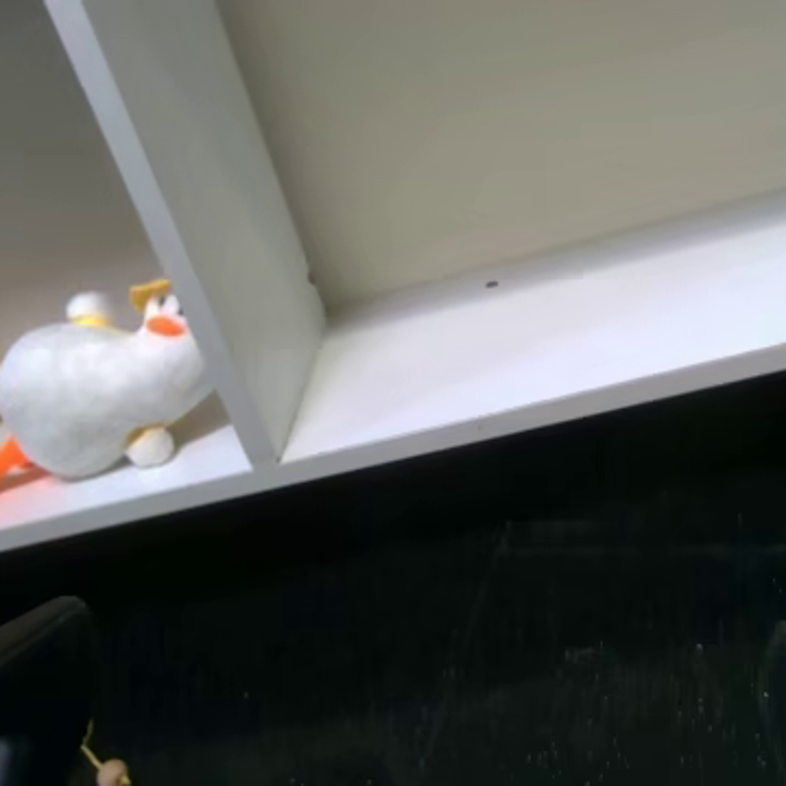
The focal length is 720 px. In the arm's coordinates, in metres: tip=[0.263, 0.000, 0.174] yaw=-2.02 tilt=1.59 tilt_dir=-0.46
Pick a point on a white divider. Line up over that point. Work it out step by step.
White divider: at (149, 44)
Where the gripper would land: below the picture
Gap right in the picture ≈ -0.100 m
Gap up in the picture ≈ 0.249 m
Picture right, in the arm's axes = (cos(yaw), sin(yaw)) = (cos(-2.02), sin(-2.02)) = (-0.434, -0.901)
Picture up, in the arm's axes = (-sin(yaw), cos(yaw)) = (0.901, -0.434)
Move = gap right · picture right + gap up · picture up = -0.100 · (-0.434, -0.901) + 0.249 · (0.901, -0.434) = (0.268, -0.018) m
Target = tip + move = (0.263, 0.000) + (0.268, -0.018) = (0.531, -0.018) m
Length of the move = √(0.268² + (-0.018)²) = 0.269 m
Lined up already (within 0.02 m)? 0.269 ≥ 0.02, so no
